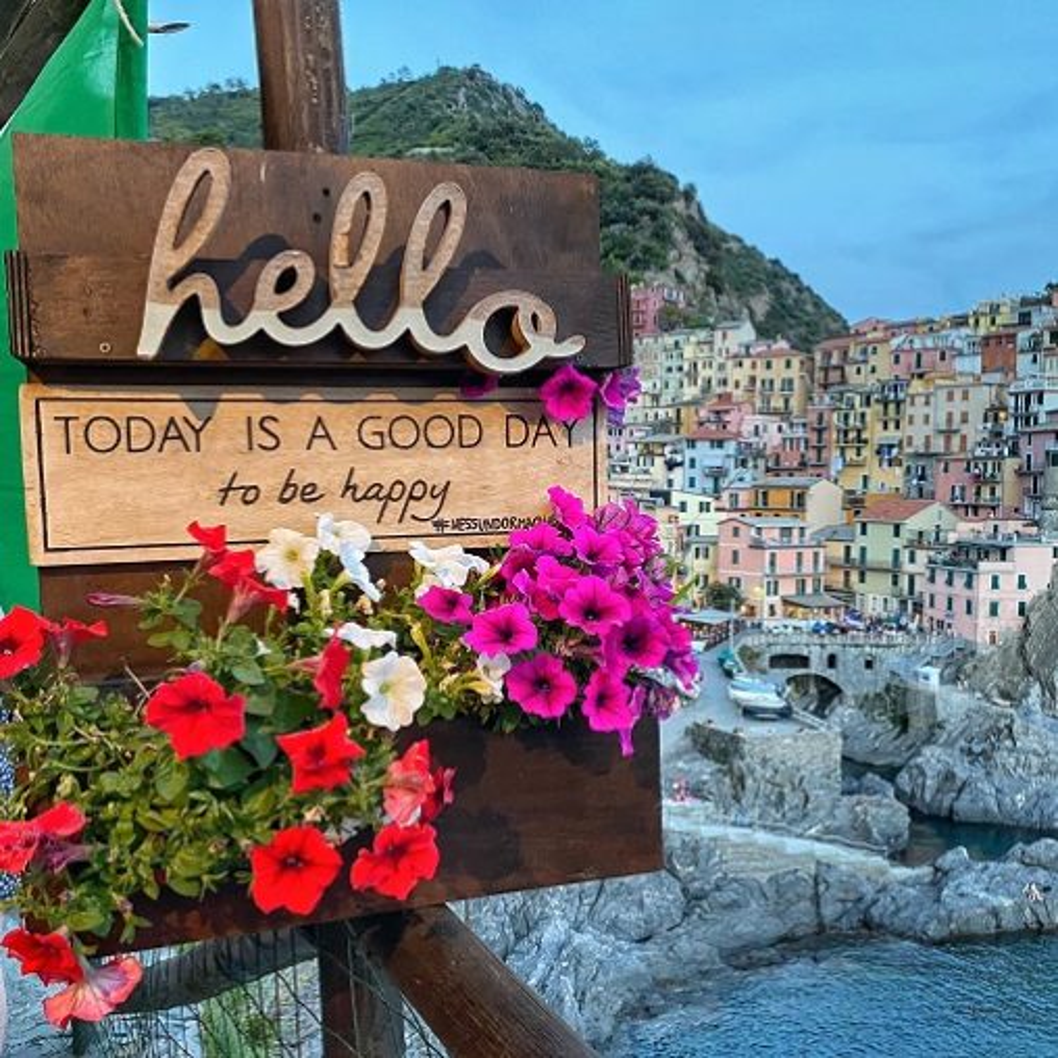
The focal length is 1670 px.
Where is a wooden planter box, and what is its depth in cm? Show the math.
Position in the image: (486, 829)
Endpoints: (107, 950), (657, 775)
Size in the image = sqrt((657 - 107)**2 + (950 - 775)**2) = 577 px
Actual size ~ 46.2 cm
Distance from the camera = focal length * actual size / size in the image = 1670 * 46.2 / 577 = 133.7 cm
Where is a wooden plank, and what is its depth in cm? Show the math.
Position in the image: (119, 296)
Endpoints: (13, 315), (625, 315)
Size in the image = 625 - 13 = 612 px
Actual size ~ 46.1 cm
Distance from the camera = focal length * actual size / size in the image = 1670 * 46.1 / 612 = 125.8 cm
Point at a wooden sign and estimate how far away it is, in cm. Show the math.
Position in the image: (288, 465)
Endpoints: (26, 473), (605, 457)
Size in the image = sqrt((605 - 26)**2 + (473 - 457)**2) = 579 px
Actual size ~ 46.5 cm
Distance from the camera = focal length * actual size / size in the image = 1670 * 46.5 / 579 = 134.1 cm
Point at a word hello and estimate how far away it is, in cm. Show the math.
Position in the image: (342, 278)
Endpoints: (155, 244), (584, 340)
Size in the image = sqrt((584 - 155)**2 + (340 - 244)**2) = 440 px
Actual size ~ 34.1 cm
Distance from the camera = focal length * actual size / size in the image = 1670 * 34.1 / 440 = 129.4 cm
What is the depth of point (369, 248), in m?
1.293
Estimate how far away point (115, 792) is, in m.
1.172
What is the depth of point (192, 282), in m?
1.253
